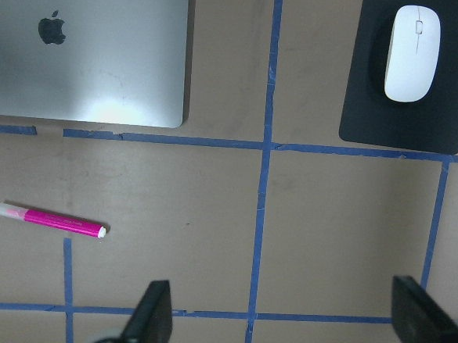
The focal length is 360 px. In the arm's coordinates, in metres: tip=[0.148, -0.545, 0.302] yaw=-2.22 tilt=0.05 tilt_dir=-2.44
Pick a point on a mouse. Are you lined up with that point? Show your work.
Mouse: pixel (412, 53)
Where the gripper would land: (249, 171)
Error right in the picture ~ 0.193 m
Error up in the picture ~ 0.140 m
Picture right, in the arm's axes = (cos(yaw), sin(yaw)) = (cos(-2.22), sin(-2.22)) = (-0.605, -0.797)
Picture up, in the arm's axes = (-sin(yaw), cos(yaw)) = (0.797, -0.605)
Move = error right * picture right + error up * picture up = 0.193 * (-0.605, -0.797) + 0.140 * (0.797, -0.605) = (-0.005, -0.239) m
New position = tip + move = (0.148, -0.545) + (-0.005, -0.239) = (0.143, -0.784) m
Distance to move = sqrt((-0.005)**2 + (-0.239)**2) = 0.239 m
Lined up (within 0.02 m)? 0.239 >= 0.02, so no
